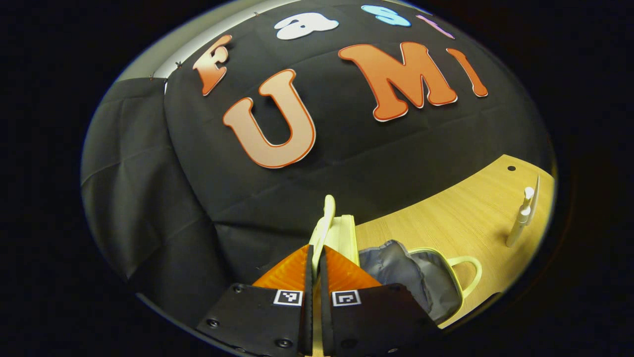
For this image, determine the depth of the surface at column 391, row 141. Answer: Approximately 18.3 inches.
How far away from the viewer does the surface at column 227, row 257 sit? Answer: Approximately 22.5 inches.
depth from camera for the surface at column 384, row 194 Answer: Approximately 21.5 inches.
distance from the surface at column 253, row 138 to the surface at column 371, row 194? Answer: Approximately 18.3 inches.
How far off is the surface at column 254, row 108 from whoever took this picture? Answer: Approximately 17.4 inches.
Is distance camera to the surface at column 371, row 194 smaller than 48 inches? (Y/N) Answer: Y.
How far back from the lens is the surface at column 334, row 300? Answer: Approximately 2.3 inches.
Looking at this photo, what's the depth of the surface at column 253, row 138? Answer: Approximately 19.0 inches.
